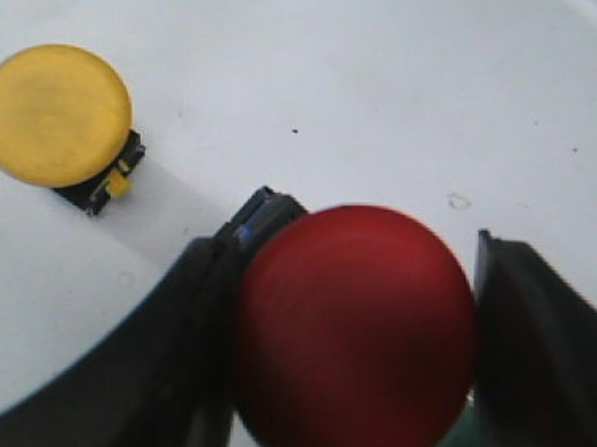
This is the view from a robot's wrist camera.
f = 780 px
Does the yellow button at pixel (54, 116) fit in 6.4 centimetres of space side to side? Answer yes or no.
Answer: Yes.
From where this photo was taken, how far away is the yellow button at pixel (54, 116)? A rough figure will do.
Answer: 21 centimetres.
